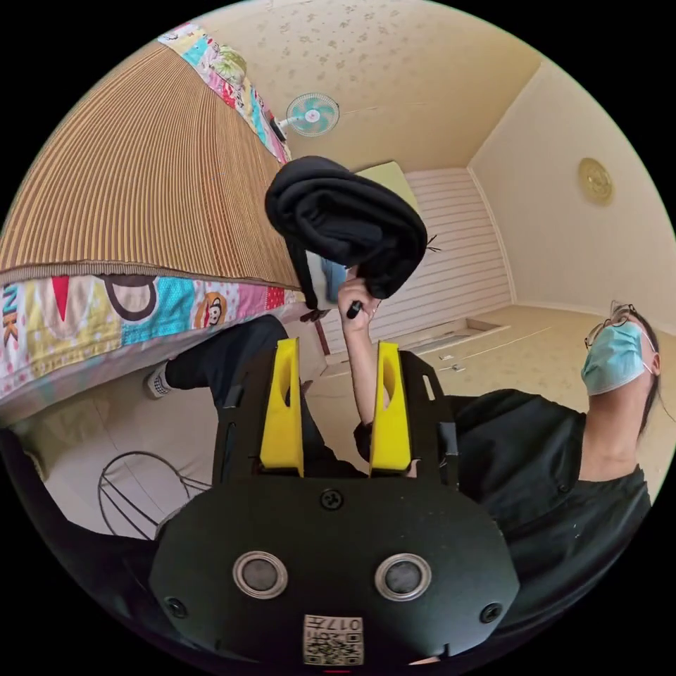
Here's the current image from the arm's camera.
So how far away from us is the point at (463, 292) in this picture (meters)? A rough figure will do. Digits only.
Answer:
2.6
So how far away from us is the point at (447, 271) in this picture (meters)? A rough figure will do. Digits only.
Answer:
2.6
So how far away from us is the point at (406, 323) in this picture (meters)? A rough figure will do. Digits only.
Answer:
2.9
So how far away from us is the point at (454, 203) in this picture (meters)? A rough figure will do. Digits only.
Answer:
2.3
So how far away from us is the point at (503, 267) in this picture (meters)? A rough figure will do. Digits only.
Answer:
2.5
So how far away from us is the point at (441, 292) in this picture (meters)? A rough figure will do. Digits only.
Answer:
2.7
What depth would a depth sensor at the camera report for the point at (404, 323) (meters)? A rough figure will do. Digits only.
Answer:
2.9
